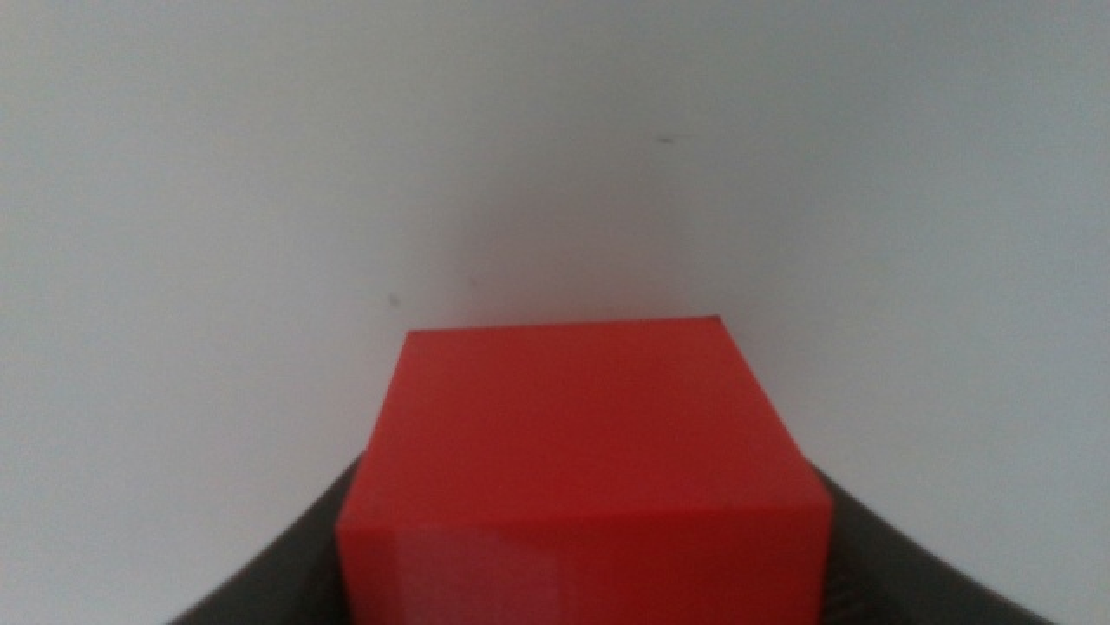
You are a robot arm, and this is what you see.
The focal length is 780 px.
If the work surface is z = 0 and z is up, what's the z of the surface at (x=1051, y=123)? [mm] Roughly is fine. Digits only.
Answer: 0
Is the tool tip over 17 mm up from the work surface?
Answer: Yes
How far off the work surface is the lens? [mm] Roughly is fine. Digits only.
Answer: 132
